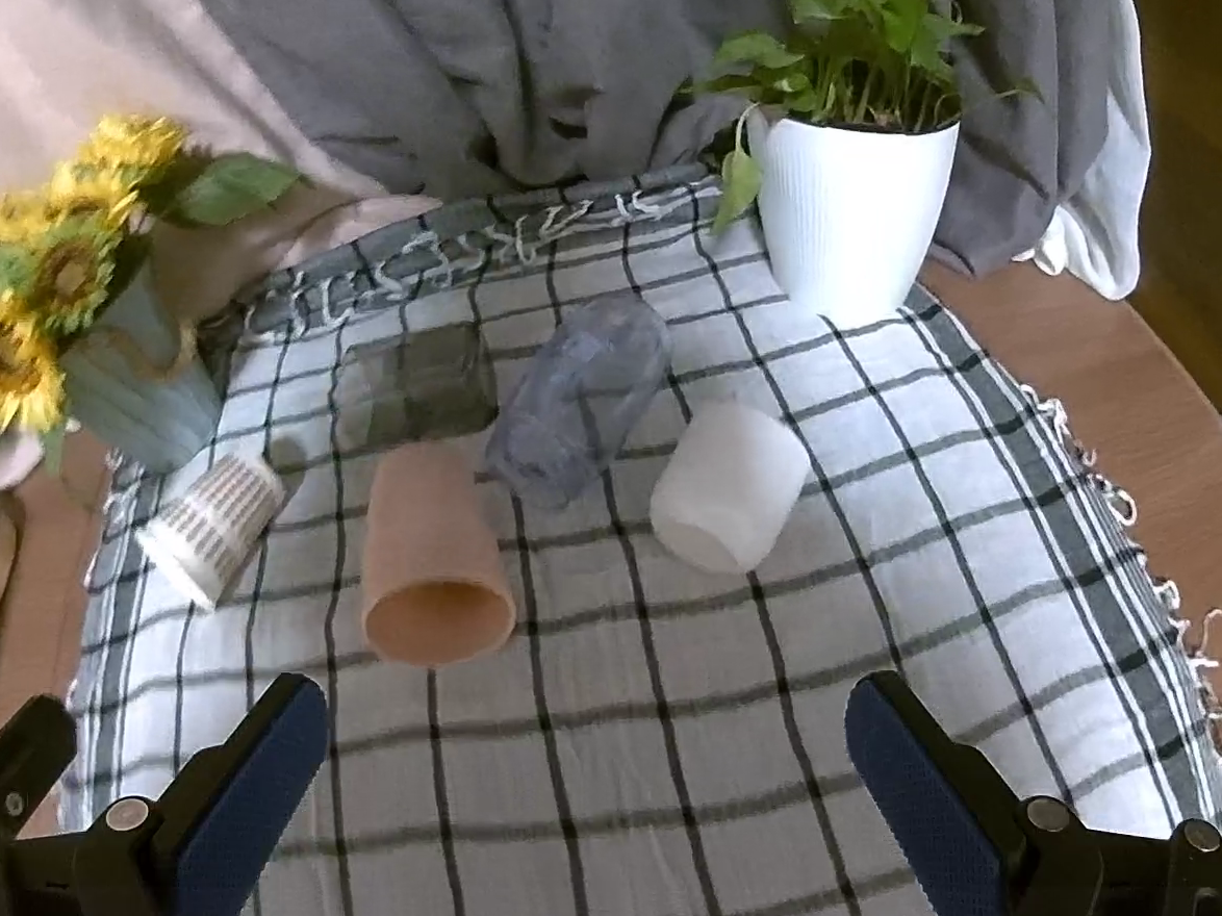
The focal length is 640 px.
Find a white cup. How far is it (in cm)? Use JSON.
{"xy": [730, 486], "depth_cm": 29.2}
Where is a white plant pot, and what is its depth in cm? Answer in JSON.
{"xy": [850, 204], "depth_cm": 33.2}
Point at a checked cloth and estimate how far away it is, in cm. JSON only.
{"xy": [596, 875], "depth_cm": 25.4}
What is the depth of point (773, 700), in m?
0.287
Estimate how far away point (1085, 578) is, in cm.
27.8
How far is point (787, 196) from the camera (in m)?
0.354
